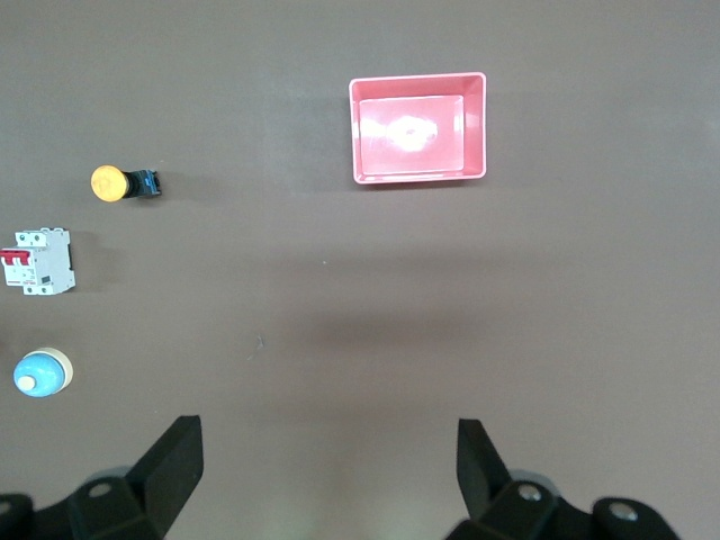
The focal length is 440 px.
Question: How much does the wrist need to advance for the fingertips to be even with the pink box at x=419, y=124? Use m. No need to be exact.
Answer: Something like 0.39 m.

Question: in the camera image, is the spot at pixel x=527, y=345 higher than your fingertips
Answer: Yes.

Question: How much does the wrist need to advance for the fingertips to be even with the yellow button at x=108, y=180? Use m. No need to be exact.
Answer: Something like 0.32 m.

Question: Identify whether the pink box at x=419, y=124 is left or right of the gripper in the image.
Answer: The answer is right.

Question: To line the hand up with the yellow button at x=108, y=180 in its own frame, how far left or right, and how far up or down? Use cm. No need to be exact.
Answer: It's 26 cm left and 12 cm up.

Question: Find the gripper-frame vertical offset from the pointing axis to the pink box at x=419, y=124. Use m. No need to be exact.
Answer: It's 0.20 m up in the gripper's frame.

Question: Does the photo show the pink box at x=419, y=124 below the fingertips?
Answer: No.

